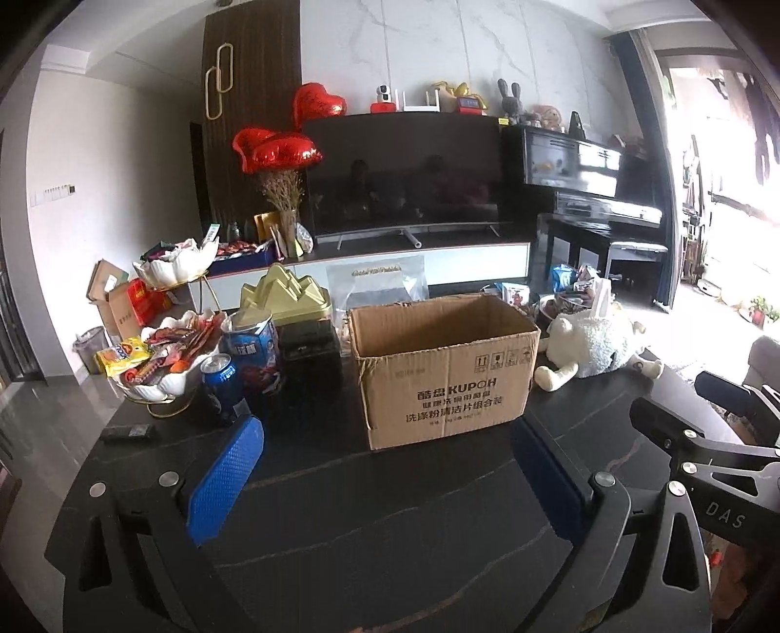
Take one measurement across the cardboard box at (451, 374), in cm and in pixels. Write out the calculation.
True span ≈ 20.4 cm
Edge pixels: (438, 298), (462, 432)
Apparent span = sqrt((462 - 438)^2 + (432 - 298)^2) = 136 px
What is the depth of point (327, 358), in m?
0.517
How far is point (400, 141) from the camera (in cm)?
144.5
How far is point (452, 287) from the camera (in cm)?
161.1
